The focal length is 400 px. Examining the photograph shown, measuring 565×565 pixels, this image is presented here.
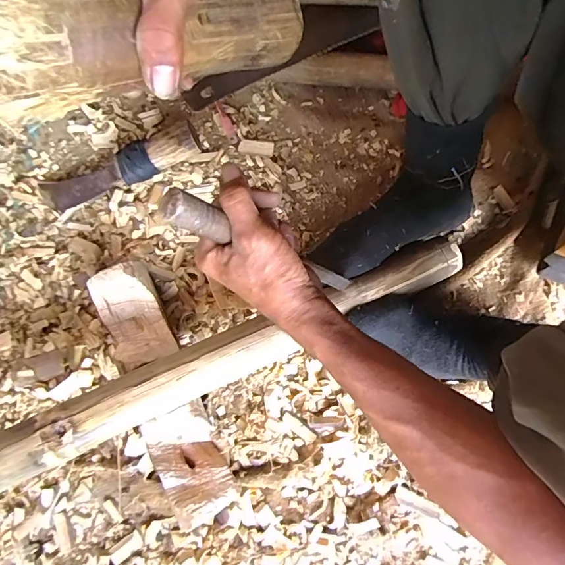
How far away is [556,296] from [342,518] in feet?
1.282

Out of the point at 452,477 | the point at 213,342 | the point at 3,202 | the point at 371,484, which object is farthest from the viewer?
the point at 3,202

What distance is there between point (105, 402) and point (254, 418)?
0.176 metres

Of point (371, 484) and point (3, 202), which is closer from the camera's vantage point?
point (371, 484)

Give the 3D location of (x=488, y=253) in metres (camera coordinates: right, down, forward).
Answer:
(0.265, -0.038, 0.515)

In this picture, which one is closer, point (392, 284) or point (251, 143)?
point (392, 284)

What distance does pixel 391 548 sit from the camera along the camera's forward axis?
46.3 cm

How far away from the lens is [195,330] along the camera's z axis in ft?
1.669

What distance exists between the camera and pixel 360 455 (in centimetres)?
48.3

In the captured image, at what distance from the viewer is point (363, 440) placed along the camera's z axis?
19.00 inches

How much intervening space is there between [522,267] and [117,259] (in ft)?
1.740

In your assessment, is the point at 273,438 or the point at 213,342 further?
the point at 273,438

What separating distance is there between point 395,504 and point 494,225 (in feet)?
1.243

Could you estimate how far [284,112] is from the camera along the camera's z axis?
1.914 feet

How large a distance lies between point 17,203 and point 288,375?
0.432 metres

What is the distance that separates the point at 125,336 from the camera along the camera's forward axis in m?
0.489

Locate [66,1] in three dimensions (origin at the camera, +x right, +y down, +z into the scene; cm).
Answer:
(-11.2, -14.6, 20.7)

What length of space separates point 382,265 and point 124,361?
1.046 feet

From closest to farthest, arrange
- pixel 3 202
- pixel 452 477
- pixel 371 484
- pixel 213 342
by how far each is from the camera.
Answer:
pixel 452 477 < pixel 213 342 < pixel 371 484 < pixel 3 202

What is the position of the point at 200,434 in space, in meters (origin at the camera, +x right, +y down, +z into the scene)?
(-0.097, 0.180, 0.475)

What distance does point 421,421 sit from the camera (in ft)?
0.862

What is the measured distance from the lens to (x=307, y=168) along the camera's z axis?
0.564 m

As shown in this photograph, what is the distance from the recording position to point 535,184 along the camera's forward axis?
0.515m
